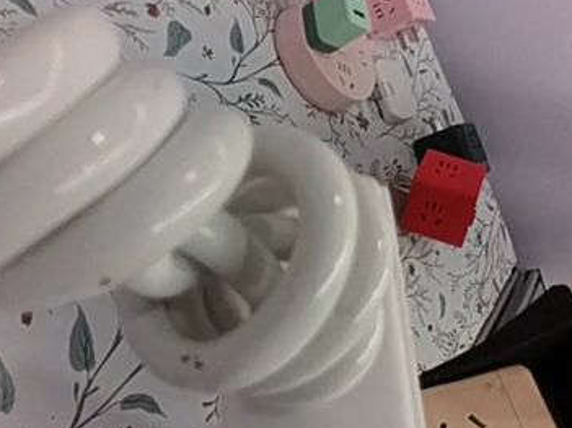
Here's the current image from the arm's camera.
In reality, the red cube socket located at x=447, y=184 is fifty-seven millimetres wide.
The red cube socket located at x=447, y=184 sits four hundred seventy-one millimetres from the camera.
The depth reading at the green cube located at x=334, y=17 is three hundred ninety-three millimetres.
